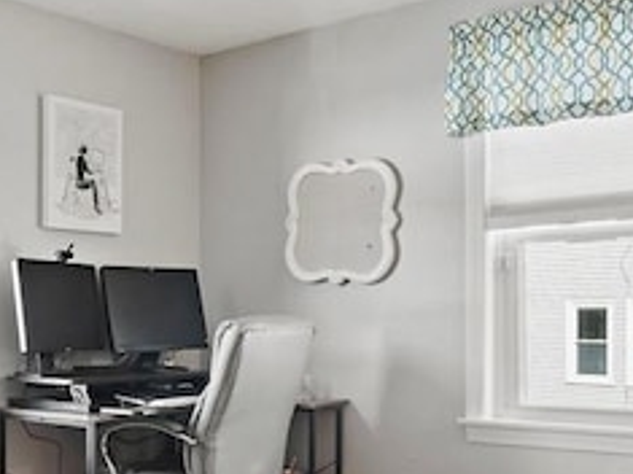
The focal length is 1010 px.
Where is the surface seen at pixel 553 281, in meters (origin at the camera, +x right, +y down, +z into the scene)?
(0.84, 0.17, 3.91)

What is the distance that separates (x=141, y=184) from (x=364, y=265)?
1046mm

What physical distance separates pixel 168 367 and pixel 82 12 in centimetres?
153

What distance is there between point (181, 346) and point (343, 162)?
102cm

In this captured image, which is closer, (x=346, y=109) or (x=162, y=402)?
(x=162, y=402)

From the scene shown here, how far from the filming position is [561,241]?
389 centimetres

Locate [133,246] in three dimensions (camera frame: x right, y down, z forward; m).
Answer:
(-0.80, 0.04, 4.38)

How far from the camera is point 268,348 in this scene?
3.52 metres

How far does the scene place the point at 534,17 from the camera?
387cm

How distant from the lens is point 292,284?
4458 millimetres

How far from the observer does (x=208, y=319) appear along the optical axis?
186 inches

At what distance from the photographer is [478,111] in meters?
3.96

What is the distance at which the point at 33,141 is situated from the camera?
3.93 meters

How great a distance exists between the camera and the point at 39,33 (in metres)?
3.99

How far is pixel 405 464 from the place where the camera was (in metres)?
4.11

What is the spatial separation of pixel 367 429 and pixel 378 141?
3.88 feet

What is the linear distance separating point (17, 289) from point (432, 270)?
162 cm

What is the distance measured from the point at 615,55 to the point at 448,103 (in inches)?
24.0

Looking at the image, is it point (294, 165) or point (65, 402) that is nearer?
point (65, 402)

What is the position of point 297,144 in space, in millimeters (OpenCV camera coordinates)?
(-96, -397, 4497)
